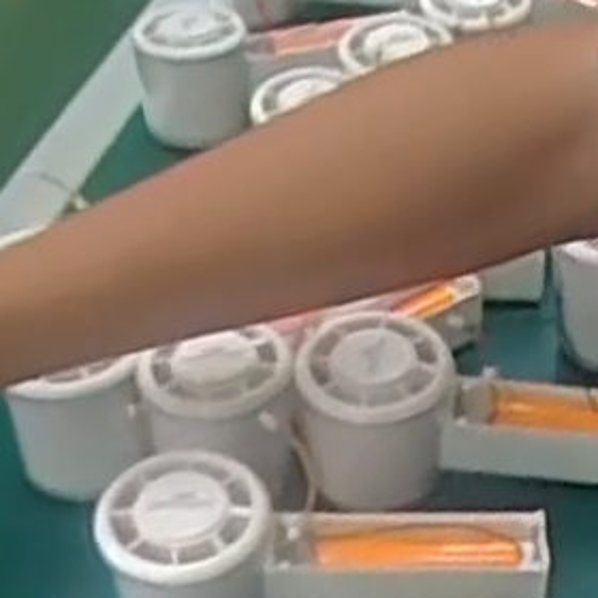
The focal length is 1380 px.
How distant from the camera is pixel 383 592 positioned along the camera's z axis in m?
0.471

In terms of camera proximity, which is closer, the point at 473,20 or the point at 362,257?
the point at 362,257

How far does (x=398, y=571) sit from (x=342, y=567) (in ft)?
0.062

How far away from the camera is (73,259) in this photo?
41.7 cm

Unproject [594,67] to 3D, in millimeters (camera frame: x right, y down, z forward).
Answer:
(85, -67, 395)

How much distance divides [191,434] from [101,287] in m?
0.119

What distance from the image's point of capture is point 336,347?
0.513 meters

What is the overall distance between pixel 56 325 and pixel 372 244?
0.098m

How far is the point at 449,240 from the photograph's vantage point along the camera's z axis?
1.384 feet

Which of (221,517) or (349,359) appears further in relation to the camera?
(349,359)

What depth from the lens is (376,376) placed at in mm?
503

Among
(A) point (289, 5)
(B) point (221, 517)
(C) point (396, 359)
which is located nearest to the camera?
(B) point (221, 517)

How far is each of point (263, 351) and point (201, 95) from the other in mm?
246

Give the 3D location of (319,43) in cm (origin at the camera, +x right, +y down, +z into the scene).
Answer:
(1.1, -13.5, 74.0)

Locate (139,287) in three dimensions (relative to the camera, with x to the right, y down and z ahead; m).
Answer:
(-0.047, -0.003, 0.417)

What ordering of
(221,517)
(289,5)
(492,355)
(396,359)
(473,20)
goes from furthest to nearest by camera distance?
(289,5) → (473,20) → (492,355) → (396,359) → (221,517)

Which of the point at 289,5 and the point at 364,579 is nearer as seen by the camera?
the point at 364,579

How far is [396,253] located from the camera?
420mm

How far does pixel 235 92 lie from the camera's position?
74.0 cm

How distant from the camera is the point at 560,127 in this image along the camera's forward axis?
39.9 cm

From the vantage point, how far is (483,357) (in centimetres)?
58.8

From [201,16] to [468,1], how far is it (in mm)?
136

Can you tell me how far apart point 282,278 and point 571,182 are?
91 millimetres
